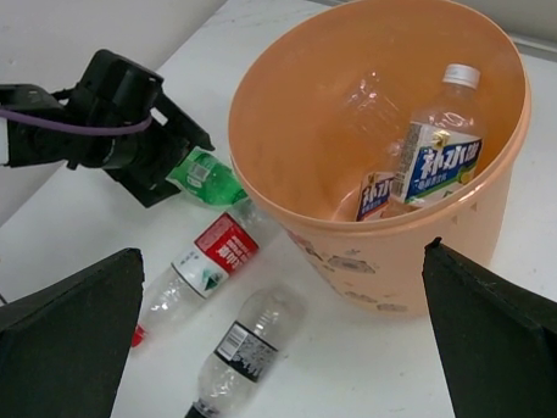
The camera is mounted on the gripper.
point [60, 384] vs point [165, 160] farther	Point [165, 160].
depth reading for point [374, 193]	518 mm.
point [514, 101] z-depth	340 mm.
